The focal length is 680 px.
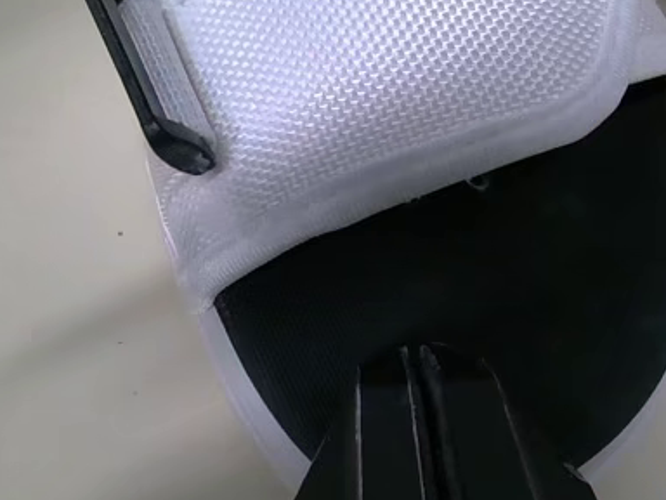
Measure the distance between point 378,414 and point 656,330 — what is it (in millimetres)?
51

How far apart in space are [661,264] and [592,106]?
0.096ft

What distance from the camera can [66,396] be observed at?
0.111 m

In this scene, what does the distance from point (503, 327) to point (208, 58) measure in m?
0.059

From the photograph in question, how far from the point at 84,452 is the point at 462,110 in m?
0.077

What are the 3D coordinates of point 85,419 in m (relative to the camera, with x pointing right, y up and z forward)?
(-0.040, -0.027, 0.109)

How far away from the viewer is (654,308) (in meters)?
0.102

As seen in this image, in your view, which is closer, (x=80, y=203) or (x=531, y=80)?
(x=531, y=80)

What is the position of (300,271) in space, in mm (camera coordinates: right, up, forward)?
(-5, -3, 105)

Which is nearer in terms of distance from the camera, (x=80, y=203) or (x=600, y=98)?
(x=600, y=98)

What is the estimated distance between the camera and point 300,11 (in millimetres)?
100

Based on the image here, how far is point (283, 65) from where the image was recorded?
98 millimetres

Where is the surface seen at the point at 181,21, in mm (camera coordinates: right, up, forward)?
(-22, 33, 104)

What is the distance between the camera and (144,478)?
0.104 m

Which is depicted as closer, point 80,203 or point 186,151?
point 186,151

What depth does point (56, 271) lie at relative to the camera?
0.397 feet

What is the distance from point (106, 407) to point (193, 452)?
1.7 cm

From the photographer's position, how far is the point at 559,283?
0.340 ft

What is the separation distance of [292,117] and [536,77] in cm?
3.4

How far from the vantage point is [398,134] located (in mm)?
93

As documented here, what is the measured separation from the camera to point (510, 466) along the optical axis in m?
0.066
